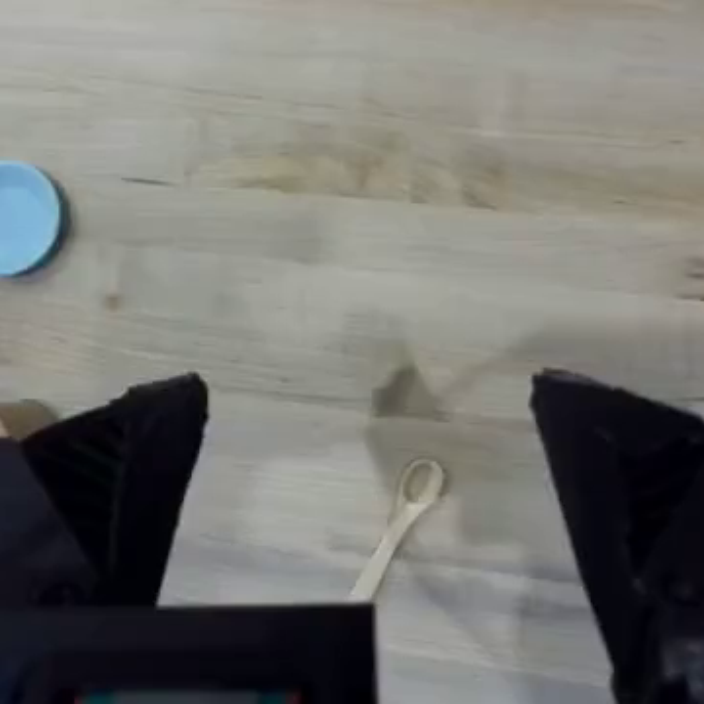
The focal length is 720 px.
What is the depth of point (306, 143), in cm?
47.3
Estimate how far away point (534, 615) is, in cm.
43.7
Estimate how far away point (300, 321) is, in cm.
46.6
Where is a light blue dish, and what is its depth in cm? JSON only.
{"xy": [6, 206], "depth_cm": 49.3}
